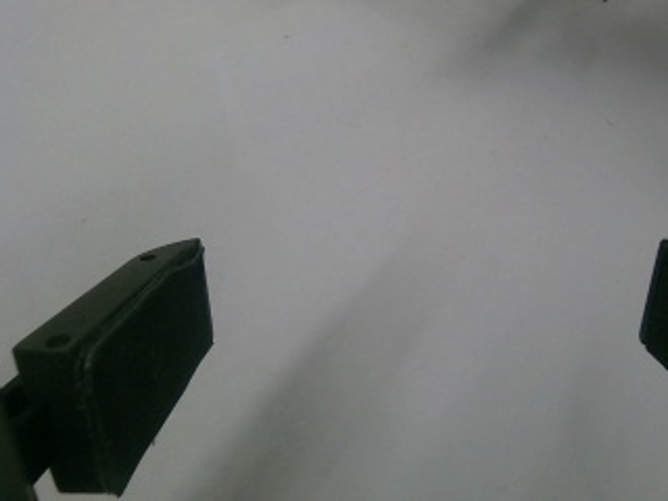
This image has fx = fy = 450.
Does the spot at (666, 19) appear deeper in the image than the spot at (383, 360)? Answer yes or no. yes
Please tell me the depth of the spot at (514, 195) as seen from the camera. 20.1 centimetres
Estimate the camera's range to the spot at (341, 360). 15.6 centimetres
The spot at (201, 474) is less than 23 centimetres from camera, true? Answer yes or no. yes
In this picture, how far from the camera is the spot at (385, 380)? 15.4 centimetres
